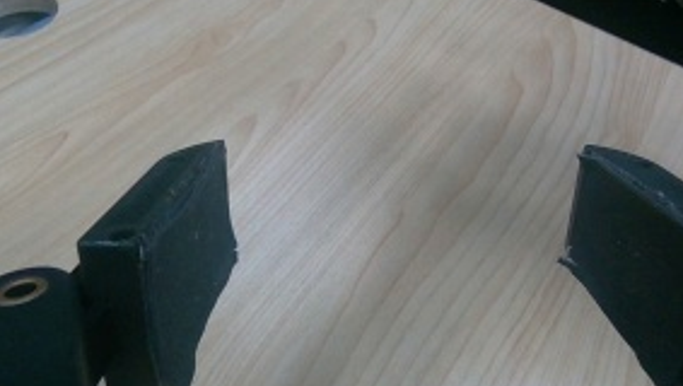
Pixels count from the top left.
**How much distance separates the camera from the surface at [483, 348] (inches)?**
The camera is 8.5 in from the surface at [483, 348].

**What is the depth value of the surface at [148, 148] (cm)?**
The camera is 26.0 cm from the surface at [148, 148].

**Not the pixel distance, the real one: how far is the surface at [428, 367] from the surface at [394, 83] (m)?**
I get 0.165 m.

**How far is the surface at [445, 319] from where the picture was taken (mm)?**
About 223 mm from the camera.

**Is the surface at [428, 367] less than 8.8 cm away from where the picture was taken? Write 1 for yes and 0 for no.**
0

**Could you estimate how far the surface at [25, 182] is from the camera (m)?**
The depth is 0.242 m.

